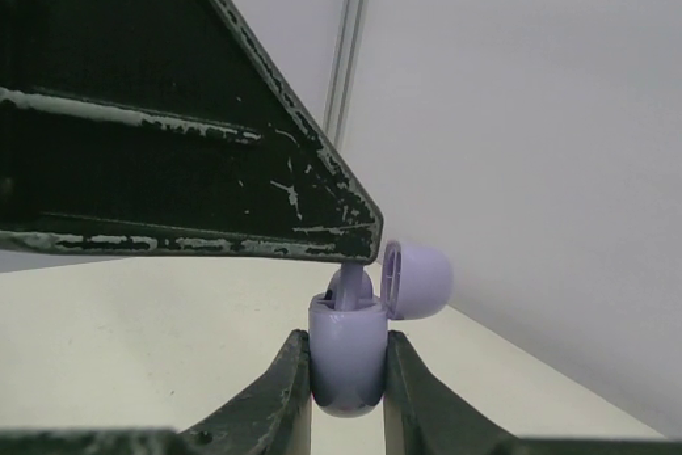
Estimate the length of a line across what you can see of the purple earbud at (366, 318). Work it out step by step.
True size ≈ 4.5 cm
Edge pixels: (313, 396), (417, 245)
Apparent size = √((417 - 313)² + (396 - 245)²) = 183 px
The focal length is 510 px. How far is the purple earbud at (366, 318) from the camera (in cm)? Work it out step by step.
Depth = focal length · true size / apparent size = 510 · 4.5 / 183 = 12.5 cm
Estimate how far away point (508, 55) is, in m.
0.658
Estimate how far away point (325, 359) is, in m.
0.122
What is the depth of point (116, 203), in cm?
9.3
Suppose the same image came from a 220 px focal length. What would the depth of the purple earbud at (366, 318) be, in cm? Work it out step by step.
Depth = focal length · true size / apparent size = 220 · 4.5 / 183 = 5.4 cm
